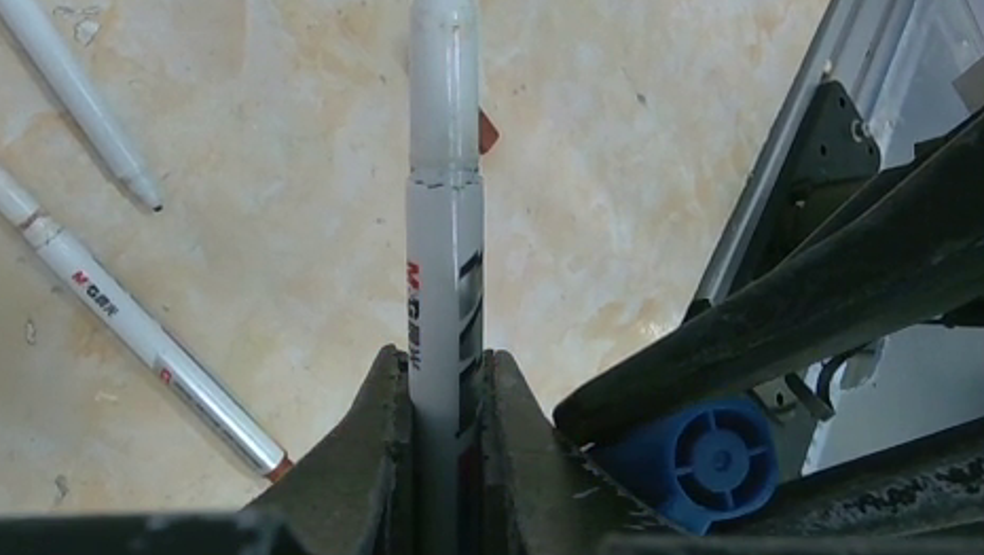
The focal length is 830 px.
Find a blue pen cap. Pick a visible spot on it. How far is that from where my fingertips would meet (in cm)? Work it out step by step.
Where the fingertips would meet: pixel (456, 373), depth ≈ 14.9 cm
Blue pen cap: pixel (701, 464), depth ≈ 8.4 cm
Forward = object depth - fingertip depth = 8.4 - 14.9 = -6.5 cm
Right of the fingertips ≈ 2.5 cm
Down from the fingertips ≈ 0.1 cm
Total distance = √(forward² + right² + down²) = √((-6.5)² + 2.5² + 0.1²) = 7.0 cm
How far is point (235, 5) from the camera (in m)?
0.262
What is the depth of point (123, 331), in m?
0.228
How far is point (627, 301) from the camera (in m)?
0.370
